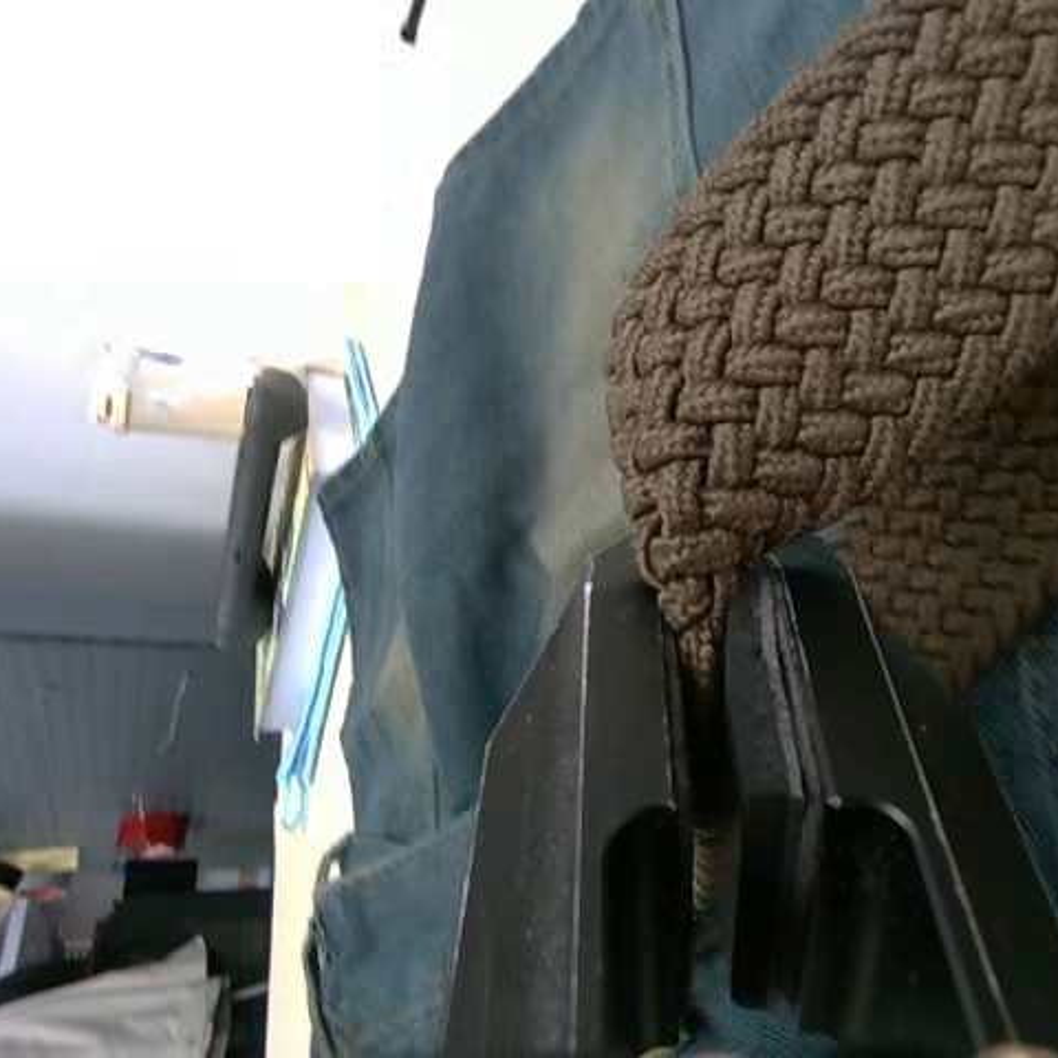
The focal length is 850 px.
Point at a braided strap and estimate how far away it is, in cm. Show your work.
Pixel: (953, 192)
Edge pixels: (768, 113), (1052, 354)
Span in pixels = √((1052 − 768)² + (354 − 113)²) = 372 px
Actual span ≈ 3.5 cm
Depth = focal length × actual span ÷ span in pixels = 850 × 3.5 ÷ 372 = 8.0 cm
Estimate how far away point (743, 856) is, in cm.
6.1
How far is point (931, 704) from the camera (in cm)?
6.4
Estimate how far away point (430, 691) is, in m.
0.281
